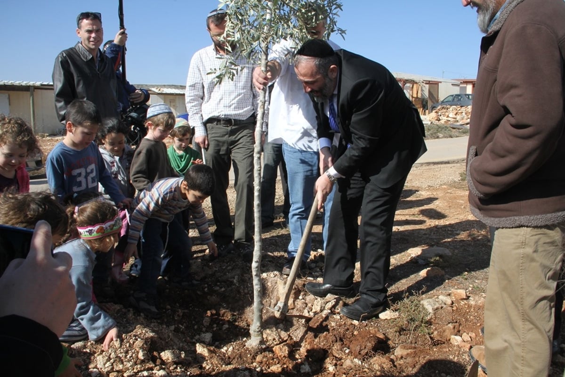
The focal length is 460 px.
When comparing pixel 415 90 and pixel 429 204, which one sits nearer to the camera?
pixel 429 204

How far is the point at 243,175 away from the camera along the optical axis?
4336 mm

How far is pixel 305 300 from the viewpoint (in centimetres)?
367

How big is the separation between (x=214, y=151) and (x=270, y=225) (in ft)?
4.87

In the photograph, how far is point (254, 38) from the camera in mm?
2805

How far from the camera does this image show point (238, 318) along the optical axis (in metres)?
3.67

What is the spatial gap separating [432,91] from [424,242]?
37.2 metres

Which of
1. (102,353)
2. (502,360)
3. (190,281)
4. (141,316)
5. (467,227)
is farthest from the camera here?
(467,227)

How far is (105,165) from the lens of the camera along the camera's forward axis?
376cm

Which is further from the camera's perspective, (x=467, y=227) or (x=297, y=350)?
(x=467, y=227)

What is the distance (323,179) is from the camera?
3342 mm

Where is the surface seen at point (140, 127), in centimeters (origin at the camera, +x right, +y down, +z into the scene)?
(-161, -69, 525)

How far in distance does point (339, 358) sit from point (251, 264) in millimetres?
1416

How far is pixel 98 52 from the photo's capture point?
4.44 meters

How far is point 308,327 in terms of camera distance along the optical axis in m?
3.34

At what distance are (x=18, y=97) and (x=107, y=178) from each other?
2247cm

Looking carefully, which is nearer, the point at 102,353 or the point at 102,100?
the point at 102,353

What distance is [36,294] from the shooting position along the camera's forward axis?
1204 millimetres

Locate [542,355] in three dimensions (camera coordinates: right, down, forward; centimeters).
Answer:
(117, 75, 209)

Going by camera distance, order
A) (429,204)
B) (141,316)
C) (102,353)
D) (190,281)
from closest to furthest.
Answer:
(102,353)
(141,316)
(190,281)
(429,204)

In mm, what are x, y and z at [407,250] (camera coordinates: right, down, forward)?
(1247, 625, 4656)

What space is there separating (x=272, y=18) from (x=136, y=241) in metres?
1.86

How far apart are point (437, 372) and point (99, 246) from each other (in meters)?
2.24
